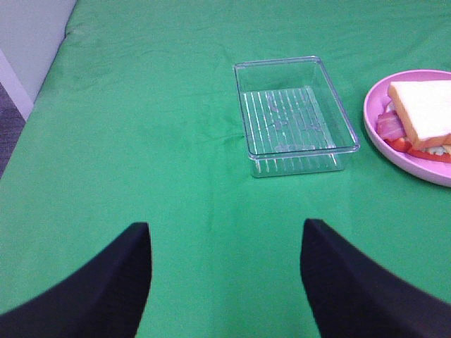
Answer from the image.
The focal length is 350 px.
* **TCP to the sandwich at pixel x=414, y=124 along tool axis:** 31 centimetres
